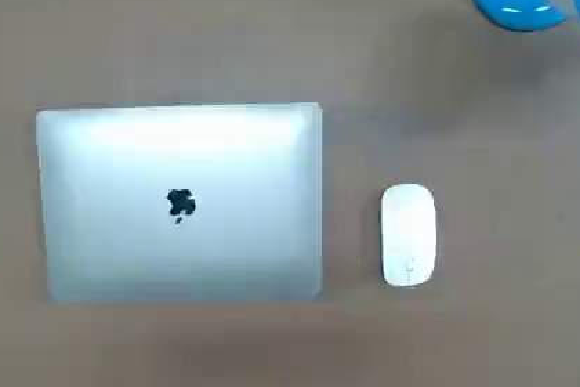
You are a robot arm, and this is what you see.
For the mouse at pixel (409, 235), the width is 6.2 centimetres.
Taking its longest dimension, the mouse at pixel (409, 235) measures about 11.2 centimetres.
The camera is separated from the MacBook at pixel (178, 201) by 58.3 centimetres.
